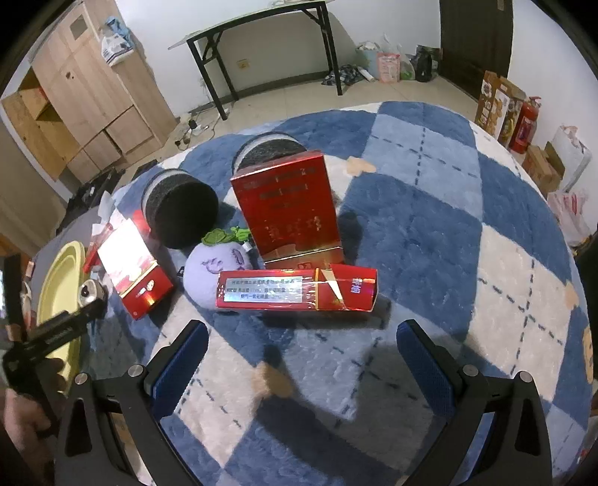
Given point (x=318, y=385) and the long red carton at pixel (x=297, y=294), return the one farther from the camera.
point (x=318, y=385)

Work out how far point (x=498, y=214) is from the long red carton at pixel (x=297, y=294). Answer in cm.
19.9

Depth check: which is nearer the camera, the blue-and-white checked rug at pixel (x=430, y=232) or point (x=120, y=157)?
blue-and-white checked rug at pixel (x=430, y=232)

Depth estimate for the upright red box at pixel (x=288, y=206), please. Answer in cm.
13.8

Depth of point (x=324, y=305) from the viewer? Answer in cm.
11.4

Of point (x=290, y=356) and point (x=188, y=120), which sits deeper in the scene?
point (x=188, y=120)

